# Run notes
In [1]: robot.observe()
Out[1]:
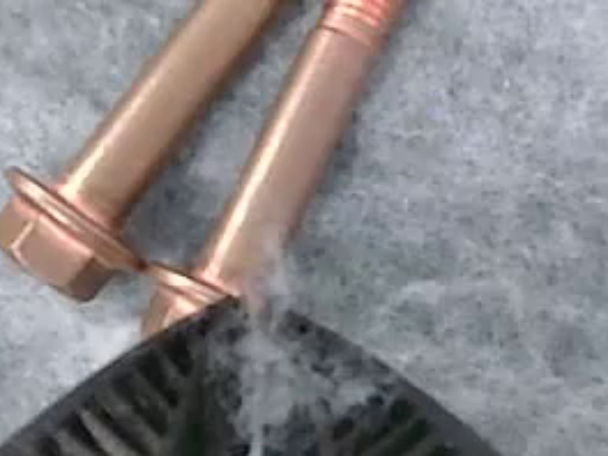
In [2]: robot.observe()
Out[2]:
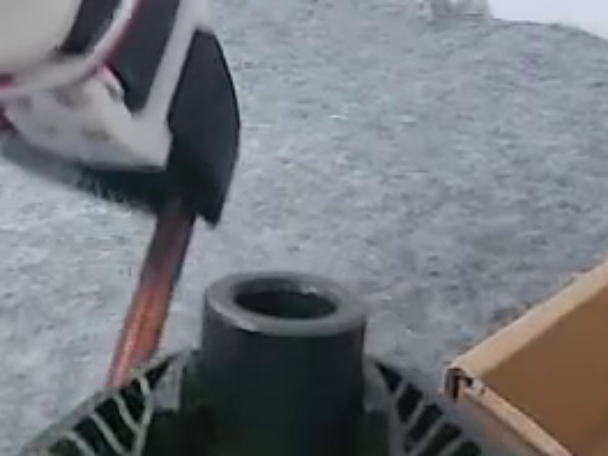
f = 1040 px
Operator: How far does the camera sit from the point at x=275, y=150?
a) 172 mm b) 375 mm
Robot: b
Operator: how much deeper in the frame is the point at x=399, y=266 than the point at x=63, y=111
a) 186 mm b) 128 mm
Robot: b
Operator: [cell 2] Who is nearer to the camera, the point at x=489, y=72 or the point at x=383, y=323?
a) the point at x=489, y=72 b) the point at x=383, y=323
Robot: b
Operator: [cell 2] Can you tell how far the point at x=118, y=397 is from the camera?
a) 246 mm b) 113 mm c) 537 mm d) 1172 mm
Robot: b
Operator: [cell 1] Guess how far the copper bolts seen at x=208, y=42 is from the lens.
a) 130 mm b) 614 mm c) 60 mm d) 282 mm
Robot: a
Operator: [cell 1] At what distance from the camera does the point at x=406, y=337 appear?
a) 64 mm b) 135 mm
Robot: b
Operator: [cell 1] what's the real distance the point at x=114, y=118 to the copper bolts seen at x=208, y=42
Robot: 15 mm
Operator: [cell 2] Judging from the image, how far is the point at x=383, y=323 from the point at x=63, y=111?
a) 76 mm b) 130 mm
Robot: b
